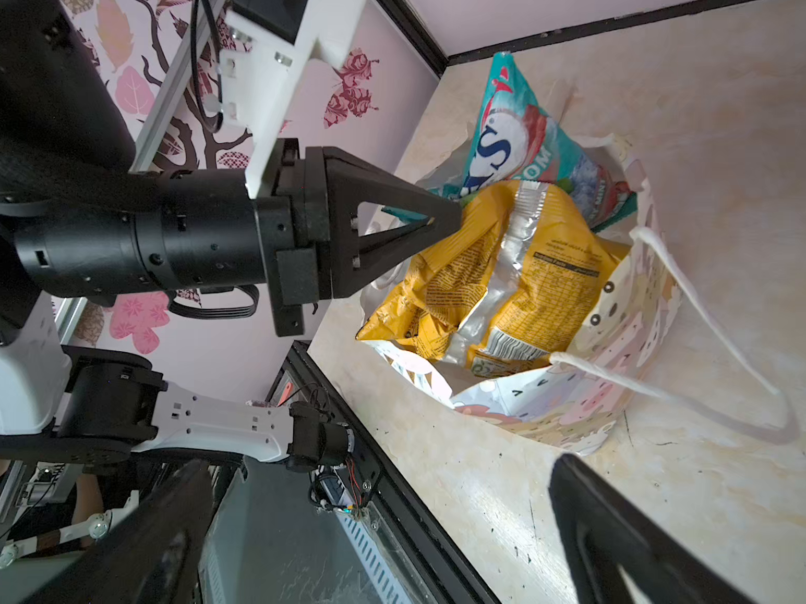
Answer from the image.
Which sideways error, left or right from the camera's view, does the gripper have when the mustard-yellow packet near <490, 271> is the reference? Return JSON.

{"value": "left"}

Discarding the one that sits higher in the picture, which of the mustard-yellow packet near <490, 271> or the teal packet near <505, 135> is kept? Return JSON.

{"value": "the mustard-yellow packet"}

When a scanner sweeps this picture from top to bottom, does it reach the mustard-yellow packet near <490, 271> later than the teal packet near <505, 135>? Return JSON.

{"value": "yes"}

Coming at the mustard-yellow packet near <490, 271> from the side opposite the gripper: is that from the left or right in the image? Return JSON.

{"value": "right"}

